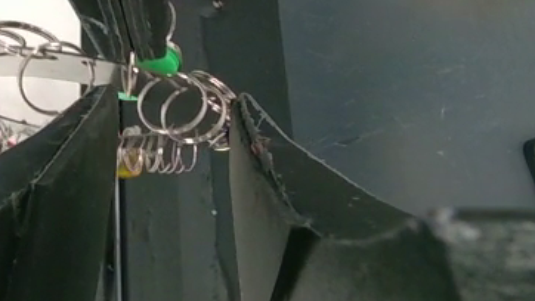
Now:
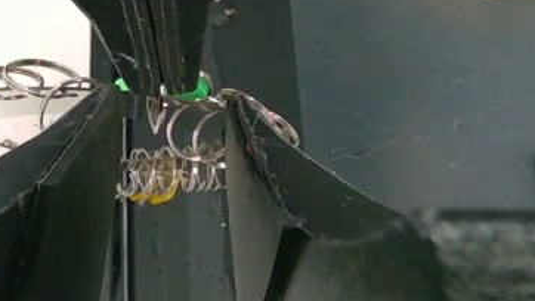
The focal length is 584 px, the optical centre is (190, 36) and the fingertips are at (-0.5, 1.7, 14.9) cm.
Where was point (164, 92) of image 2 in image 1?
[135, 58]
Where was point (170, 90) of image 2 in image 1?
[140, 56]
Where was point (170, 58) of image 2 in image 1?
[137, 23]
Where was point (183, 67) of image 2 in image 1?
[150, 32]
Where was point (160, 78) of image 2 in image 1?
[129, 45]
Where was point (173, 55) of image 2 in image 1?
[139, 20]
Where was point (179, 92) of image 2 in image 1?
[148, 58]
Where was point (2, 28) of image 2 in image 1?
out of view
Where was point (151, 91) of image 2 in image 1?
[122, 58]
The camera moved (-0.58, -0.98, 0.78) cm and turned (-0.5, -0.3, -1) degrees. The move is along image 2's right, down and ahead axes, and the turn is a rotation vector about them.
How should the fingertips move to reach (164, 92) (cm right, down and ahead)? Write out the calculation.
Same point in image 1: (135, 58)
Lens distortion: small
Corrected for the turn = (135, 58) rotated by (0.5, 0.3, 1) degrees = (138, 52)
Shift in y = 52 − 92 = -40 px
Pixels from centre = 52 − 36 = 16 px
Depth = (focal length × move down − pixels from centre × move ahead) / shift = (584 × (-0.98) − 16 × 0.78) / (-40) = (-572.32 − 12.48) / (-40) = -584.8 / (-40) = 14.6 cm
Right of the camera = (x − centre x) × depth / focal length = (164 − 190) × 14.6 / 584 = -0.6 cm
Down from the camera = (y − centre y) × depth / focal length = (92 − 36) × 14.6 / 584 = 1.4 cm
From the fingertips = (right, down, depth) − fingertips = (-0.6, 1.4, 14.6) − (-0.5, 1.7, 14.9) = (-0.1, -0.3, -0.3) cm
If I closed now, would that point be between the fingertips? yes
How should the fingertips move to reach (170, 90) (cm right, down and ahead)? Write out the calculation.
Same point in image 1: (140, 56)
Lens distortion: small
Corrected for the turn = (140, 56) rotated by (0.5, 0.3, 1) degrees = (143, 50)
Shift in y = 50 − 90 = -40 px
Pixels from centre = 50 − 36 = 14 px
Depth = (focal length × move down − pixels from centre × move ahead) / shift = (584 × (-0.98) − 14 × 0.78) / (-40) = (-572.32 − 10.92) / (-40) = -583.24 / (-40) = 14.6 cm
Right of the camera = (x − centre x) × depth / focal length = (170 − 190) × 14.6 / 584 = -0.5 cm
Down from the camera = (y − centre y) × depth / focal length = (90 − 36) × 14.6 / 584 = 1.3 cm
From the fingertips = (right, down, depth) − fingertips = (-0.5, 1.3, 14.6) − (-0.5, 1.7, 14.9) = (0.0, -0.4, -0.3) cm
If I closed now, would that point be between the fingertips? yes
